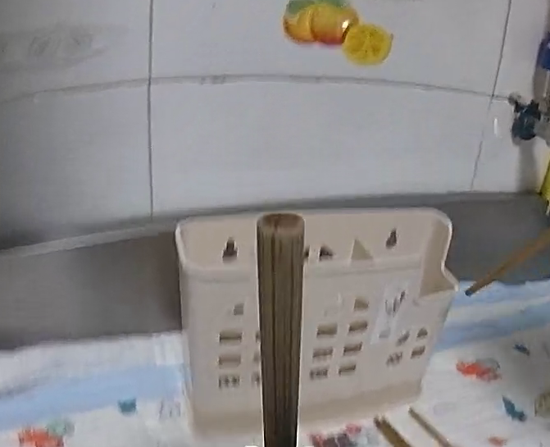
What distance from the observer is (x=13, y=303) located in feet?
1.16

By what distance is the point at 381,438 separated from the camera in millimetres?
347

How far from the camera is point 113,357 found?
386 mm

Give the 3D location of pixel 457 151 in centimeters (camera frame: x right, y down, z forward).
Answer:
(18.4, -8.0, 49.1)

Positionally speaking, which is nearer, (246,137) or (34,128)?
(34,128)

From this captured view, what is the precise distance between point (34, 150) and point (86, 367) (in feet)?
0.57

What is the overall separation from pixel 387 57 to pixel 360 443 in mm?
318

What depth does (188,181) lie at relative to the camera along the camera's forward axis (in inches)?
15.93

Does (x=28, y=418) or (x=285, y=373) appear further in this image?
(x=28, y=418)

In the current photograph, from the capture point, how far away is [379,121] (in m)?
0.44

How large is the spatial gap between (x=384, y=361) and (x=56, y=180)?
0.917 feet

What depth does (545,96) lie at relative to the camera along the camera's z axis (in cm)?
46.3

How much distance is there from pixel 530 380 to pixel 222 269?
325mm

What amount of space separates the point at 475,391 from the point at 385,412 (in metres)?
0.09

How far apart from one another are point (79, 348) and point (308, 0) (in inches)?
12.99

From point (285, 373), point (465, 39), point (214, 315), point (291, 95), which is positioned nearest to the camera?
point (285, 373)

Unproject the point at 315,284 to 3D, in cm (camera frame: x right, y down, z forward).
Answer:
(2.4, 3.5, 29.4)

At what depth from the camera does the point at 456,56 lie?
17.33 inches

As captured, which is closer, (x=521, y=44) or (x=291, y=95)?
(x=291, y=95)

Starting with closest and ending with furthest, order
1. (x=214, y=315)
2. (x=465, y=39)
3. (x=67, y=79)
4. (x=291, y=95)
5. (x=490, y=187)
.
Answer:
(x=214, y=315), (x=67, y=79), (x=291, y=95), (x=465, y=39), (x=490, y=187)

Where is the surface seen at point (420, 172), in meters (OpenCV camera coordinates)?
(0.143, -0.054, 0.487)

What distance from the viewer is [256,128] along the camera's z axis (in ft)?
1.33

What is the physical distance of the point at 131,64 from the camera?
347mm
